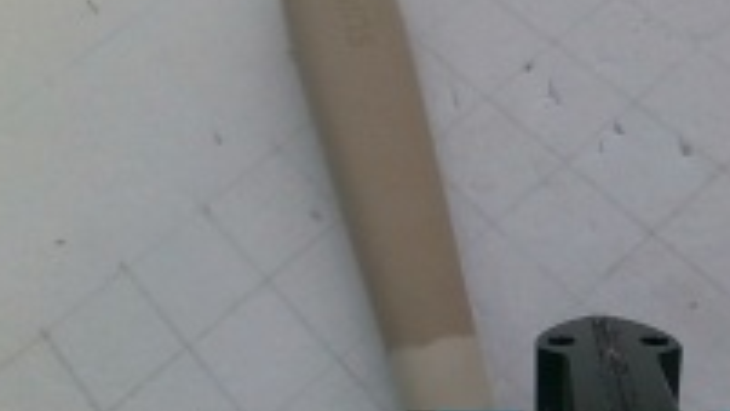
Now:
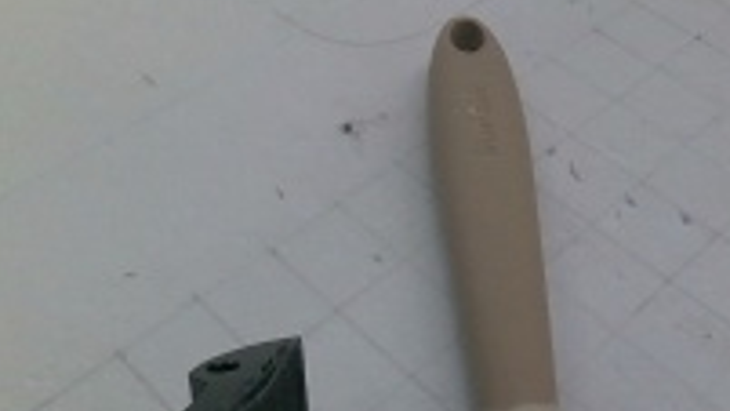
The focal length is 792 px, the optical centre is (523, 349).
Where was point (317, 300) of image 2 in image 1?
[247, 267]
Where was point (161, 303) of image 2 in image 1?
[88, 275]
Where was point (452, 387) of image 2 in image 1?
[382, 372]
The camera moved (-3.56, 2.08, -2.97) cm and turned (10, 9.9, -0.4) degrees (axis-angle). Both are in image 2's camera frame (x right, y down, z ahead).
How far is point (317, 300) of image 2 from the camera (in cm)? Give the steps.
Match in image 1: (247, 267)
Lens distortion: small
Corrected for the turn = (247, 267) rotated by (-10, -9.9, 0.4) degrees = (83, 402)
Disparity in x = 83 − 317 = -234 px
Pixels from centre = 83 − 523 = -440 px
Depth = (focal length × move right − pixels from centre × move ahead) ÷ disparity = (792 × (-3.56) − (-440) × (-2.97)) ÷ (-234) = (-2819.52 − 1306.8) ÷ (-234) = -4126.32 ÷ (-234) = 17.6 cm
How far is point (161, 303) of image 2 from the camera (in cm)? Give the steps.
Match in image 1: (88, 275)
Lens distortion: small
Corrected for the turn = (88, 275) rotated by (-10, -9.9, 0.4) degrees = (-110, 409)
Disparity in x = -110 − 161 = -271 px
Pixels from centre = -110 − 523 = -633 px
Depth = (focal length × move right − pixels from centre × move ahead) ÷ disparity = (792 × (-3.56) − (-633) × (-2.97)) ÷ (-271) = (-2819.52 − 1880.01) ÷ (-271) = -4699.53 ÷ (-271) = 17.3 cm
